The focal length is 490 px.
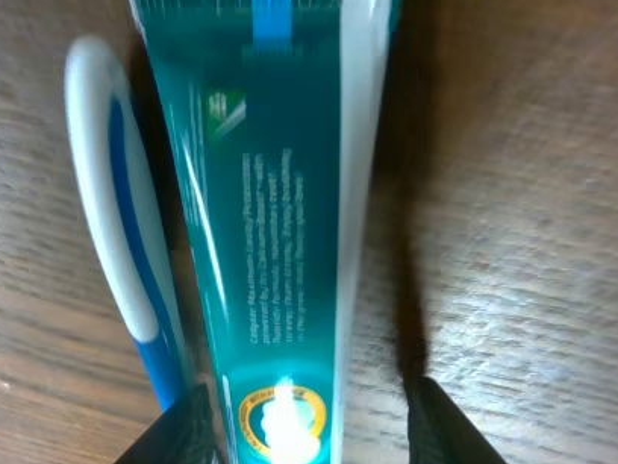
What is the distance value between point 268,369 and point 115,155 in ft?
0.14

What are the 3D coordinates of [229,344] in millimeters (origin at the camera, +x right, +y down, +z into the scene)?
(-13, 18, 77)

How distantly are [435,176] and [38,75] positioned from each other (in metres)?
0.07

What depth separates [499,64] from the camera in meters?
0.07

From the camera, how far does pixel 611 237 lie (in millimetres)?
81

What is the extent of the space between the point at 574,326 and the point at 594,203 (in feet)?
0.08

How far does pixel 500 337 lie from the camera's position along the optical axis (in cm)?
9.2

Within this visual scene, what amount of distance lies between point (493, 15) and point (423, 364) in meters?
0.06

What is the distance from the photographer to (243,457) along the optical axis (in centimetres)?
9.0

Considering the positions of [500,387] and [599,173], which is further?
[500,387]

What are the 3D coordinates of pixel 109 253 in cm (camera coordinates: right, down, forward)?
(-3.3, 0.4, 7.9)

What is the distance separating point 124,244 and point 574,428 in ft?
0.31

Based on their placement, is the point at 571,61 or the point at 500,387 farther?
the point at 500,387

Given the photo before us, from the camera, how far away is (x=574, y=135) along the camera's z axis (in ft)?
0.24

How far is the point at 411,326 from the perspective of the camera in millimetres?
93

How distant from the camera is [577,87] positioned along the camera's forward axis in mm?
71

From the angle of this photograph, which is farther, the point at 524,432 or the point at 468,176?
the point at 524,432

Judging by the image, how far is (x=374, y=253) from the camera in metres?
0.09

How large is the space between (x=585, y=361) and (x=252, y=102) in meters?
0.08

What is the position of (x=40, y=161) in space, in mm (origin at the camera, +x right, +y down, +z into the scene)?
(-48, -12, 85)

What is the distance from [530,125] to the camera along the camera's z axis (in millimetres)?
74
